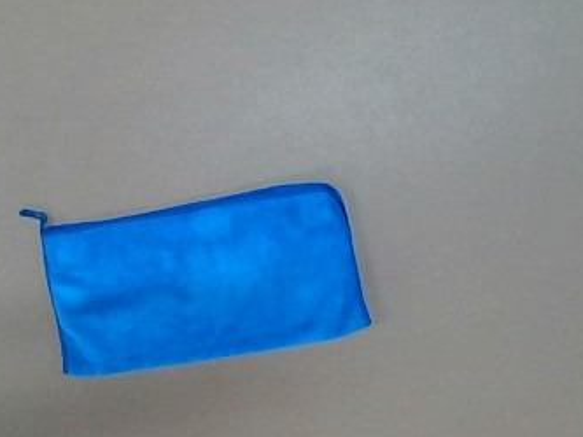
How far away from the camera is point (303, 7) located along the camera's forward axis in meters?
0.643

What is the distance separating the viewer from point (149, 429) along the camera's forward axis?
662 millimetres

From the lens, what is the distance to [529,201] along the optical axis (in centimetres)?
65.5

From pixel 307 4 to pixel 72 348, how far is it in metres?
0.396

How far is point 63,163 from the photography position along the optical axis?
65.3cm

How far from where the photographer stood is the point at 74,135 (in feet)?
2.138

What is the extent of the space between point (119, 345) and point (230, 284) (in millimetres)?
124

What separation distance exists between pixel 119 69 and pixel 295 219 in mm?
221

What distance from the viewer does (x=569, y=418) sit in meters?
0.669

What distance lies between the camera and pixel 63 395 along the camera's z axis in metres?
0.660

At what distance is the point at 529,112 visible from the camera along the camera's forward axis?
650mm

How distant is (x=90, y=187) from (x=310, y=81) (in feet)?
0.776

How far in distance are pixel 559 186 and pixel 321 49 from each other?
0.260 metres

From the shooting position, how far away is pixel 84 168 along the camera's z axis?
654 millimetres

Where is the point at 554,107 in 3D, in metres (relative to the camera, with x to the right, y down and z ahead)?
(0.246, -0.104, 0.650)

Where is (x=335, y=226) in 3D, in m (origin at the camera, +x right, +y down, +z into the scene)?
(0.040, 0.008, 0.636)

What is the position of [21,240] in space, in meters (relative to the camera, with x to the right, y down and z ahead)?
(-0.265, 0.022, 0.654)
